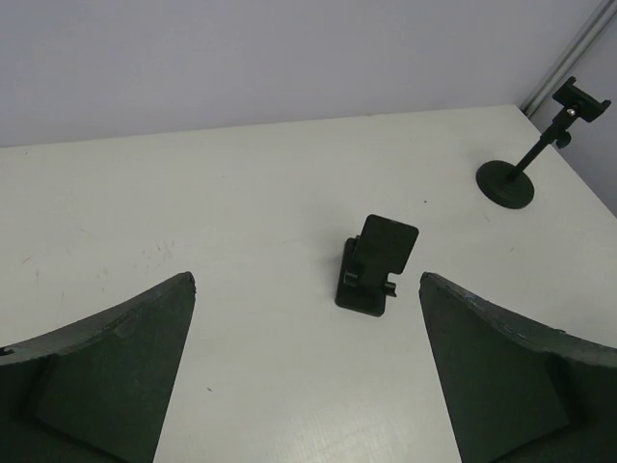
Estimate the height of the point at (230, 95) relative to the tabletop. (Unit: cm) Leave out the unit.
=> 6.2
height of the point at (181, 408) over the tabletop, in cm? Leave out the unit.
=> 0.0
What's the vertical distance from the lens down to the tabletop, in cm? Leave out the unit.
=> 46.8
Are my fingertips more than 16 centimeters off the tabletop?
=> yes
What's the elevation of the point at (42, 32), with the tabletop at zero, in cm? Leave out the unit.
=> 16.9
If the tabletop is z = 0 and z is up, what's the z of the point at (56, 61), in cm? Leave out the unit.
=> 13.1
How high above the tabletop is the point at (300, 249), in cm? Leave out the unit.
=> 0.0
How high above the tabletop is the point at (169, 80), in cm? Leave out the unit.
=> 9.4
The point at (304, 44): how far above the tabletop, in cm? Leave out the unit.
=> 14.8
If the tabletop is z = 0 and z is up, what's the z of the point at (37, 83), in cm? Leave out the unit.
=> 10.0
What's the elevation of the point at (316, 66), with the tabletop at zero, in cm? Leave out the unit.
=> 11.0
